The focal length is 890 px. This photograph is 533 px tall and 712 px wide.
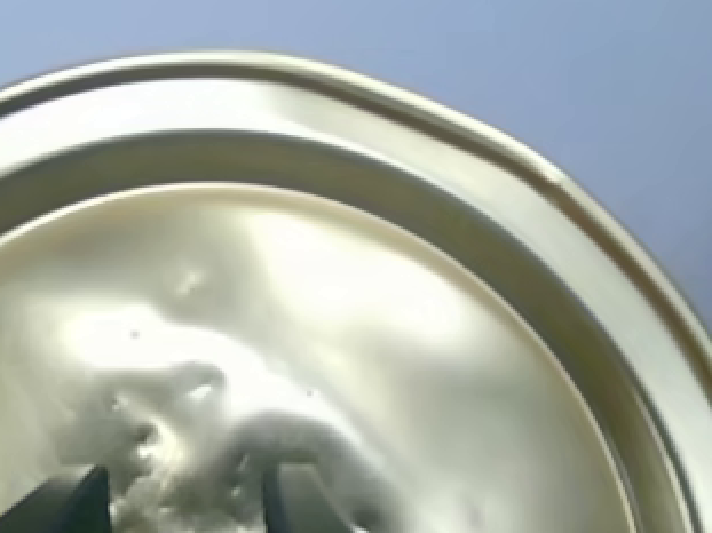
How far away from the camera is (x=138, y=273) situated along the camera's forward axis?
0.456ft

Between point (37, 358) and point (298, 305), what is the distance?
0.137 feet

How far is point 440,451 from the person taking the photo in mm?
140

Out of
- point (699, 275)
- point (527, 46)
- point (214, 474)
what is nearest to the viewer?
point (214, 474)

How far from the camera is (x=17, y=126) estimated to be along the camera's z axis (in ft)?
0.436

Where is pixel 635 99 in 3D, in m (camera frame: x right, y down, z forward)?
(0.118, -0.071, 0.390)

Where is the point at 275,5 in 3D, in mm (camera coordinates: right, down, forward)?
(-29, -92, 314)

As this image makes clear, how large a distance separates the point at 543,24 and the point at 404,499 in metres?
0.268

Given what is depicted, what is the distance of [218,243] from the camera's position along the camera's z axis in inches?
5.53

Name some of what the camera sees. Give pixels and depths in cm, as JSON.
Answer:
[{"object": "lid", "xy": [223, 291], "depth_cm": 14.0}]

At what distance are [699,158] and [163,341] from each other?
0.339 m

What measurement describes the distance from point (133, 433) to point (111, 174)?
41 mm

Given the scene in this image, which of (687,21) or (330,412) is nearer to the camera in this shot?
(330,412)

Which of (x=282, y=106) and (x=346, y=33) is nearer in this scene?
(x=282, y=106)

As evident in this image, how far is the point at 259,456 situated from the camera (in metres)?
0.135

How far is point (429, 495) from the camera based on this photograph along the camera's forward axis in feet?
0.456

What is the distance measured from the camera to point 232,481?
13.3 centimetres

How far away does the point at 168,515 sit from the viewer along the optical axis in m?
0.132
